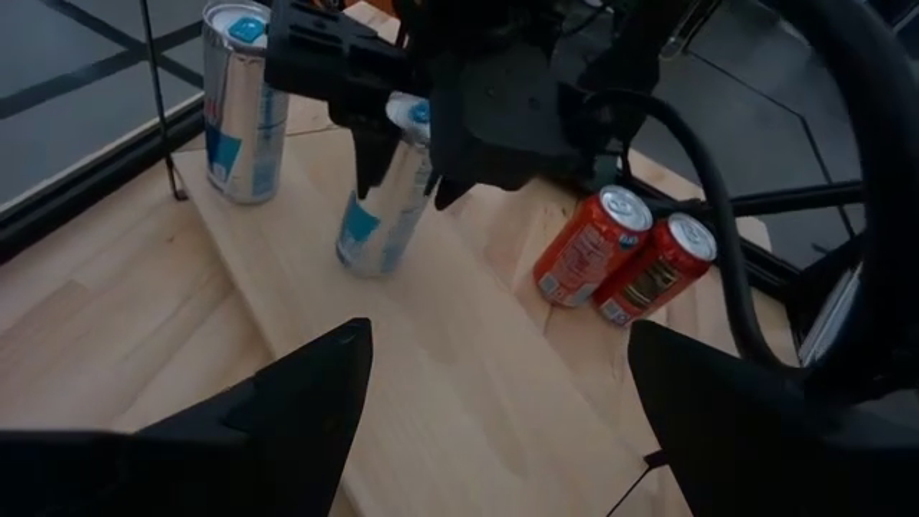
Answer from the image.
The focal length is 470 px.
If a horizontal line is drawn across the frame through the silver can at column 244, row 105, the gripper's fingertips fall below it.
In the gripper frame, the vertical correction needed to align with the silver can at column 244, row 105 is 1.9 inches up.
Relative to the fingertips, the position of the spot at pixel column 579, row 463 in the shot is lower.
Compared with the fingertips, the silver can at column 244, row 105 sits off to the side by 5.9 inches left.
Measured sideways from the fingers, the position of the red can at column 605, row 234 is 4.4 inches right.
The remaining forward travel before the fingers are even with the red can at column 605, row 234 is 11.5 inches.
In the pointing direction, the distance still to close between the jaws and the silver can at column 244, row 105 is 8.5 inches.
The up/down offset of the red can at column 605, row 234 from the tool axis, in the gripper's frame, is 2.3 inches down.
